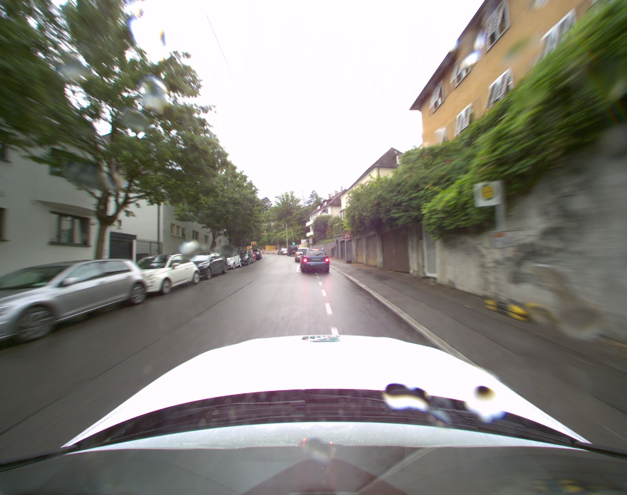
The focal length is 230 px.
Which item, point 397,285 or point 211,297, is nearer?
point 211,297

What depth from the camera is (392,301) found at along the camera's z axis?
20.3 ft

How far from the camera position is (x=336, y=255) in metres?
28.7

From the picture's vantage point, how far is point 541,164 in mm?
4182

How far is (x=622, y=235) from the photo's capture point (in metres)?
3.20

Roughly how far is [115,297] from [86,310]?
80 cm

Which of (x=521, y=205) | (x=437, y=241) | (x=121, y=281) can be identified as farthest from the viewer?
(x=437, y=241)

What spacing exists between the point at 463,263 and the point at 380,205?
14.5ft

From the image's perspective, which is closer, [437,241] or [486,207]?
[486,207]

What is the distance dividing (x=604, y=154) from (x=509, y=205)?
1.66m

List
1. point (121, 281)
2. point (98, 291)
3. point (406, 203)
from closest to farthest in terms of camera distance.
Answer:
point (98, 291) → point (121, 281) → point (406, 203)

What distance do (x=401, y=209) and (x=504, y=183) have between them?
4342 mm

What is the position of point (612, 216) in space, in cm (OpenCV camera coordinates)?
(413, -41, 330)

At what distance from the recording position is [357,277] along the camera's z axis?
36.4 feet

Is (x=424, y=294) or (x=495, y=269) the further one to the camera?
(x=424, y=294)

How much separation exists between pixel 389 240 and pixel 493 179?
26.5 feet

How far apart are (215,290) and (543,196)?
9.54m

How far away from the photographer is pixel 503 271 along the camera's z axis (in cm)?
506

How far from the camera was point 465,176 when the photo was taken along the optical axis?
5850 millimetres

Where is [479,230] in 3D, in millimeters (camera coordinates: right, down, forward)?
(4035, -387, 5867)

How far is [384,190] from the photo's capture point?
10.0m

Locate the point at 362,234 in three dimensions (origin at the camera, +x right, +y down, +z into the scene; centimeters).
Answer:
(341, -87, 1799)

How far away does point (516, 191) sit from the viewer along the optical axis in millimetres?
4741
